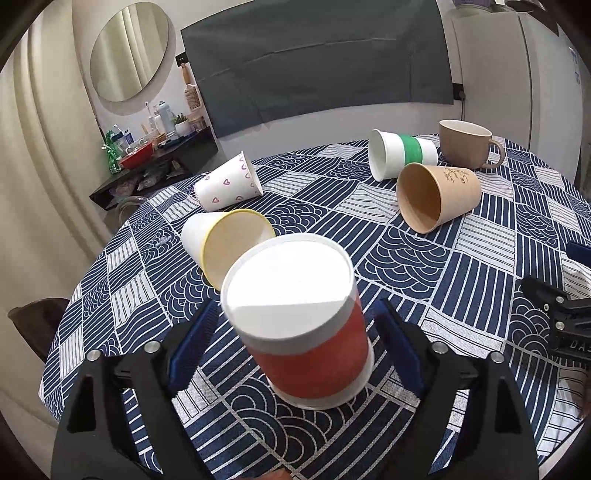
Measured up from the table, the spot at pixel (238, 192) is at 27 millimeters.
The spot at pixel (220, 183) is 47 millimeters above the table.
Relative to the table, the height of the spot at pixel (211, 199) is 29 millimeters.
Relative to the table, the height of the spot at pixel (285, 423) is 0 millimeters.
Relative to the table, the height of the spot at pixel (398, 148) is 54 millimeters.
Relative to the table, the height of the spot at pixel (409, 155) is 43 millimeters.
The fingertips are 45 millimeters off the table.
